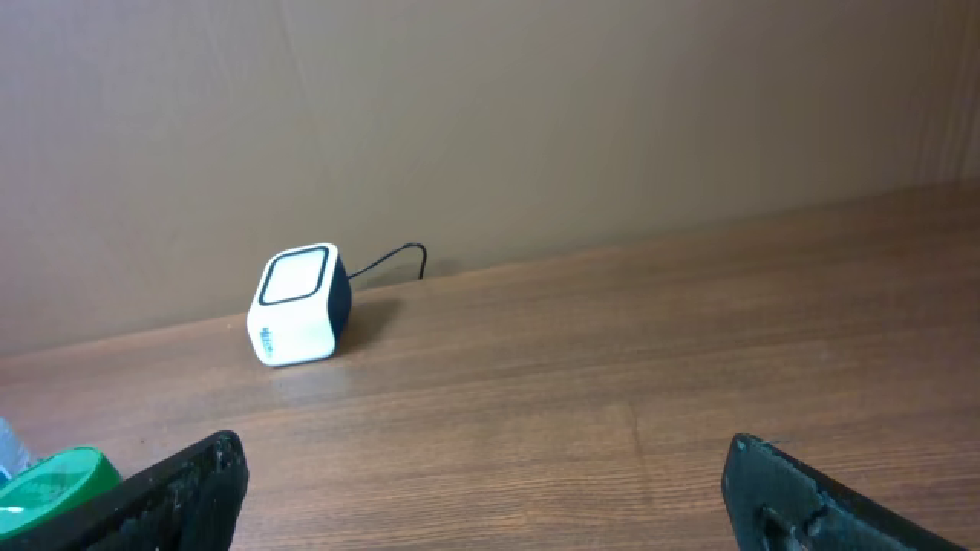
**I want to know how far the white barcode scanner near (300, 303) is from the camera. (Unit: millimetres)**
508 millimetres or so.

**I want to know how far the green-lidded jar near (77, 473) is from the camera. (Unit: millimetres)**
295 millimetres or so.

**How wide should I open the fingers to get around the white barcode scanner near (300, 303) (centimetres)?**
Something like 11.3 centimetres.

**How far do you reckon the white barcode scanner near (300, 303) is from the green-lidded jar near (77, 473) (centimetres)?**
23.8 centimetres

